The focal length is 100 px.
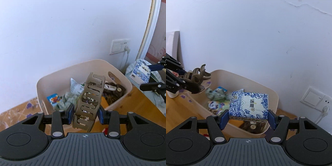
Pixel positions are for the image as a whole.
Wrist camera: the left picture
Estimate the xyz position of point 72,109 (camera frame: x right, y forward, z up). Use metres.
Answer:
(-0.014, 0.118, -0.033)

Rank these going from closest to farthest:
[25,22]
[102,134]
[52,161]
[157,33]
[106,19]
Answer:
1. [52,161]
2. [102,134]
3. [25,22]
4. [106,19]
5. [157,33]

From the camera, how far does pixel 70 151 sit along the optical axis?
0.04 metres

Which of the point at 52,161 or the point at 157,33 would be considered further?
the point at 157,33

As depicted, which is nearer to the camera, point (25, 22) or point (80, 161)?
point (80, 161)

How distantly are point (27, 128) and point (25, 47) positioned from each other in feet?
0.95

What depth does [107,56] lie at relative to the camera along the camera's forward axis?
0.46 metres

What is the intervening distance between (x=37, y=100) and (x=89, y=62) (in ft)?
0.91

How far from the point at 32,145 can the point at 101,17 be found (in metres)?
0.40

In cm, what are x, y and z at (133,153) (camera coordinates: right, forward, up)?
(2.9, 3.8, -4.1)

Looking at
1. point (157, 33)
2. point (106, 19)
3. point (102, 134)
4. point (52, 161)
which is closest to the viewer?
point (52, 161)

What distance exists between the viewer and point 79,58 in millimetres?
373

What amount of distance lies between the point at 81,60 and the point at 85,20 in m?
0.16

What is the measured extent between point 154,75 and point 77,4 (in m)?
0.60

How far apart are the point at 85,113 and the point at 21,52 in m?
0.29

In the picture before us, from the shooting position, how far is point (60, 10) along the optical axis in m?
0.22

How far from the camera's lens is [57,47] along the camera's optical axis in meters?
0.31

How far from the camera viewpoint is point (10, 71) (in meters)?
0.28

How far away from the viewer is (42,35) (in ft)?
0.85

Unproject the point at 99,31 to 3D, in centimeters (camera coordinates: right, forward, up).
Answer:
(6.2, 33.3, 20.5)

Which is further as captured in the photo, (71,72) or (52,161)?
(71,72)

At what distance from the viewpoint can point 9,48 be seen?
23.2 centimetres

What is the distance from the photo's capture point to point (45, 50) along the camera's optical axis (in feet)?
0.98
